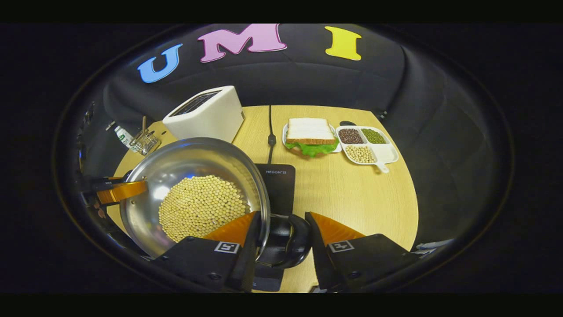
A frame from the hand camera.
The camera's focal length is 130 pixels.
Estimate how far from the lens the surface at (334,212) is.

The depth is 0.197 meters.

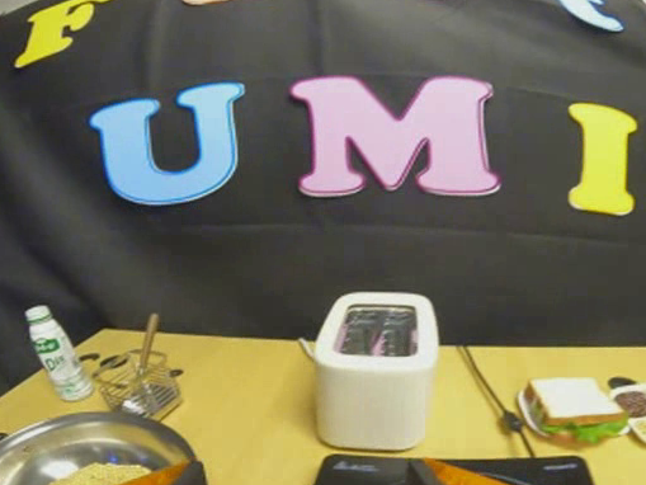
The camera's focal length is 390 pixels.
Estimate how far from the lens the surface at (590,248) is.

The depth is 0.646 meters.

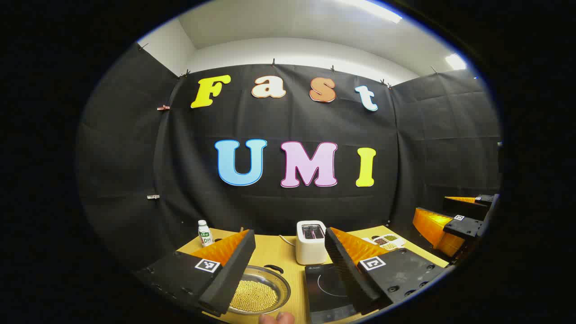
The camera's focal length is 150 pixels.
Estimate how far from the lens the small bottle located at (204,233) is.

The depth is 0.484 meters.

